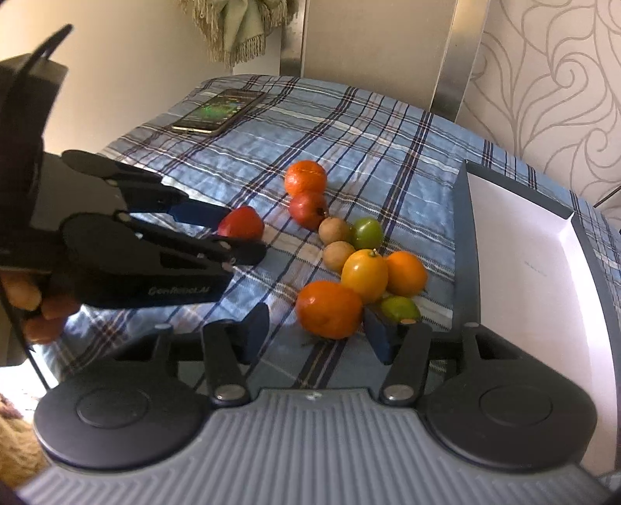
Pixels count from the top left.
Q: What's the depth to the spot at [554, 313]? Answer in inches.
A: roughly 7.5 in
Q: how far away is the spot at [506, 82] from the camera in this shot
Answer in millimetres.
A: roughly 398 mm
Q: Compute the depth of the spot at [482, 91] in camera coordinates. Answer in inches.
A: roughly 17.2 in
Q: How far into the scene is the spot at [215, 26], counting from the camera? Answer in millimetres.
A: roughly 399 mm
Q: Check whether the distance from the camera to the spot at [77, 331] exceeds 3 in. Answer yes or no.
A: yes
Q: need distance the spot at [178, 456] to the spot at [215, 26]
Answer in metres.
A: roughly 0.581 m
